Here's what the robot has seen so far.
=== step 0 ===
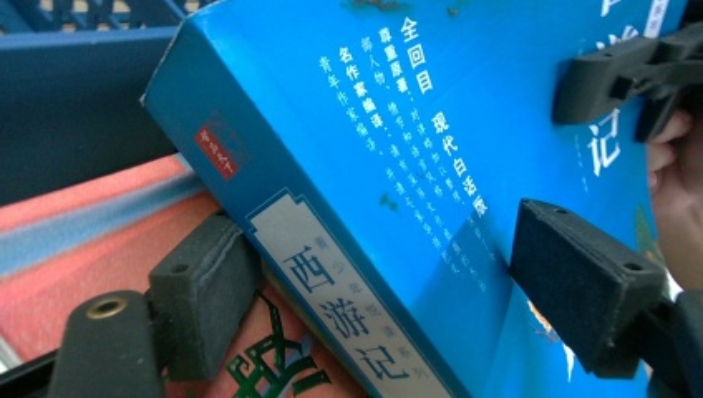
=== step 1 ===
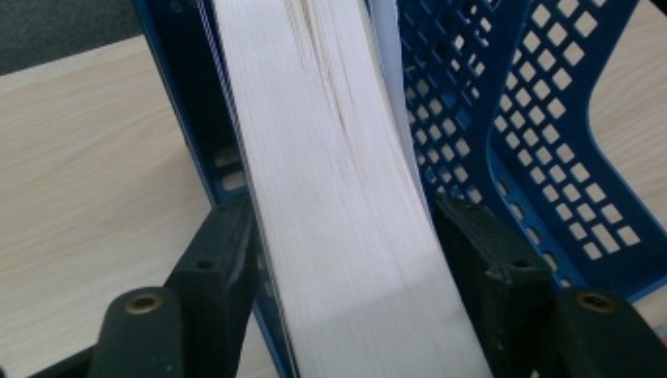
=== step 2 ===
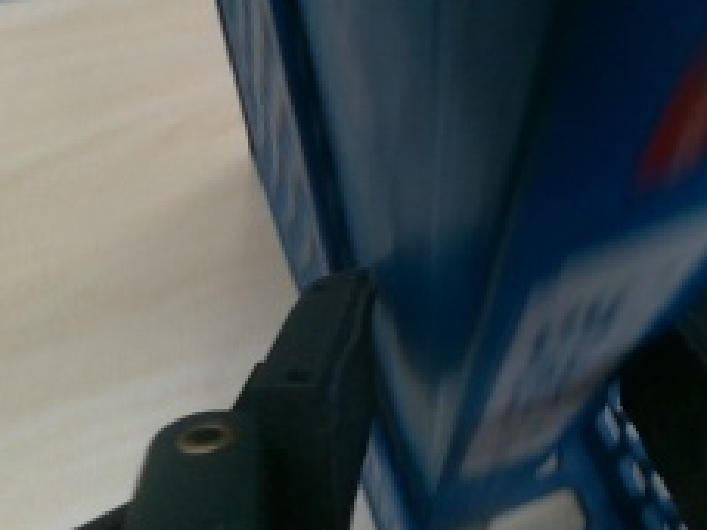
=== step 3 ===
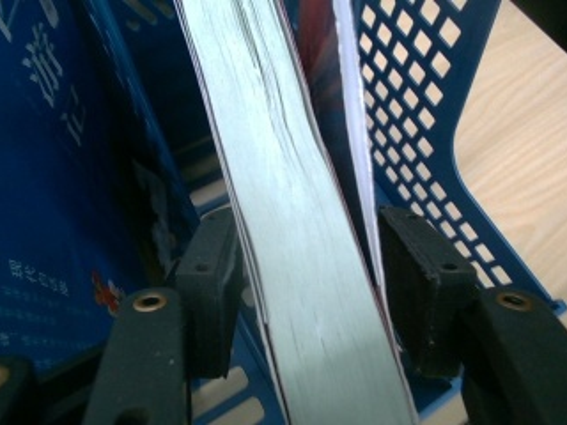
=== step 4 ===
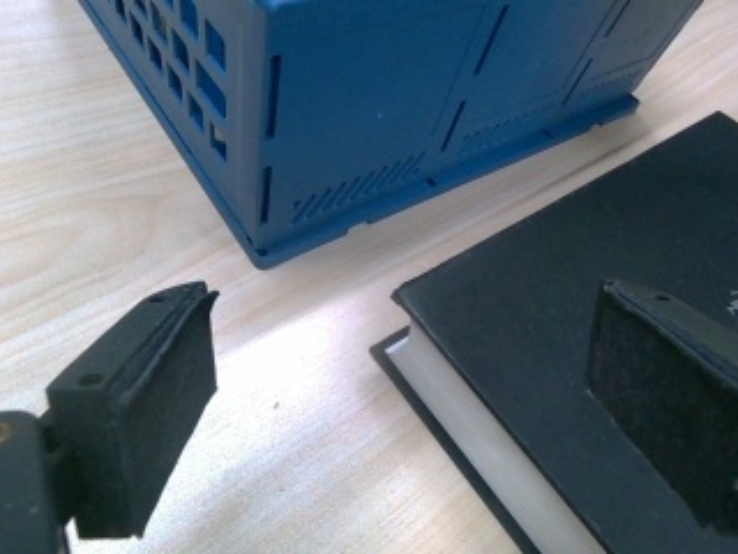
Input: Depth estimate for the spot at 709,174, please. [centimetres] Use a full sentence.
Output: The spot at 709,174 is at a depth of 21 cm.
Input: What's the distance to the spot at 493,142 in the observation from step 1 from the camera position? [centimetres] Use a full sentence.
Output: In camera coordinates, the spot at 493,142 in the observation from step 1 has a depth of 38 cm.
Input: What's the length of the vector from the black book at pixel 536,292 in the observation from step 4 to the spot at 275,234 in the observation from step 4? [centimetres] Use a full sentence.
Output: As the crow flies, the black book at pixel 536,292 in the observation from step 4 to the spot at 275,234 in the observation from step 4 is 9 cm.
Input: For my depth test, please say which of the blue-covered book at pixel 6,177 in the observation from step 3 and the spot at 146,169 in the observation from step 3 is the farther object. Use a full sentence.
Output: Comparing the spot at 146,169 in the observation from step 3 and the blue-covered book at pixel 6,177 in the observation from step 3, the more distant object is the spot at 146,169 in the observation from step 3.
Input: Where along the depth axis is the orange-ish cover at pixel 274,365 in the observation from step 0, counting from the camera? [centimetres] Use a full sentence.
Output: The distance from the camera to the orange-ish cover at pixel 274,365 in the observation from step 0 comes out to 9 cm.
